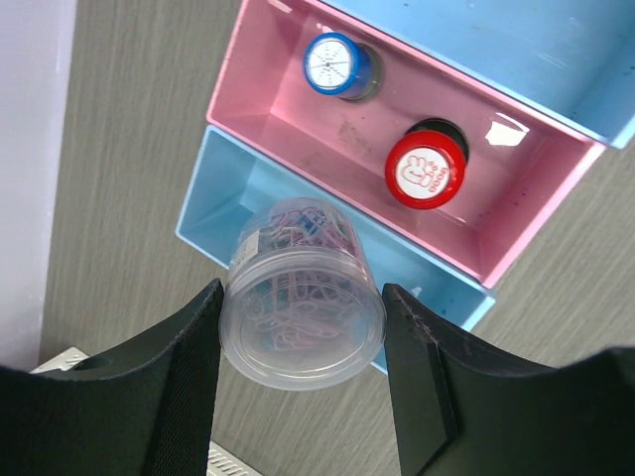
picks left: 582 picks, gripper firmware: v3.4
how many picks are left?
582 picks
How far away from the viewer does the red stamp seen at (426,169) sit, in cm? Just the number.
16.9
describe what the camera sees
A gripper holds a clear jar of paper clips above pink and blue trays on a grey wood-look surface, with a blue and a red stamp sitting in the pink tray.
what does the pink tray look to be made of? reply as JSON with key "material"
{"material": "plastic"}
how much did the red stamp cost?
Can't tell its price from a photo.
